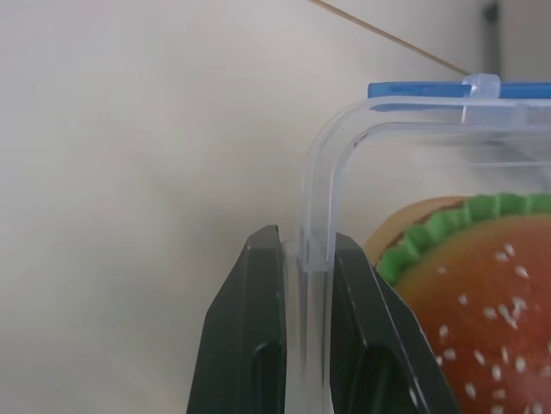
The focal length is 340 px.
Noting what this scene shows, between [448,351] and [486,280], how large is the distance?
0.018 meters

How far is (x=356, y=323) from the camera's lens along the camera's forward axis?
0.063 m

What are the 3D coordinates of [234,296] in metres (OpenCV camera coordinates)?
(-0.008, 0.017, 0.068)

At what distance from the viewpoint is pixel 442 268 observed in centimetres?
8.2

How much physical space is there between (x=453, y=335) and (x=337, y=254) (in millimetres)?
31

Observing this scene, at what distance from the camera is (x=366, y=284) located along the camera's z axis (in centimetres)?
6.9

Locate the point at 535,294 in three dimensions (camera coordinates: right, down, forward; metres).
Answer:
(0.057, 0.019, 0.073)

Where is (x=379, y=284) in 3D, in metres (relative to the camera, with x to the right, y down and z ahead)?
(0.021, 0.016, 0.070)

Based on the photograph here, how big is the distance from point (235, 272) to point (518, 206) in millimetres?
78

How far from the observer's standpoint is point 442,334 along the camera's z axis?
7.6cm

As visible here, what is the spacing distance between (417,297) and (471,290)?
1.2cm

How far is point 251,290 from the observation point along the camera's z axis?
6.7 centimetres

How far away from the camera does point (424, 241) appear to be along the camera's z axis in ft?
0.297

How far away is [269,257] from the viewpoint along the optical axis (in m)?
0.075

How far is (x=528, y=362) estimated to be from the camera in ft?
0.231

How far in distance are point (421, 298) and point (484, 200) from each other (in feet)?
0.117

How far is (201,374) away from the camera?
0.057 meters
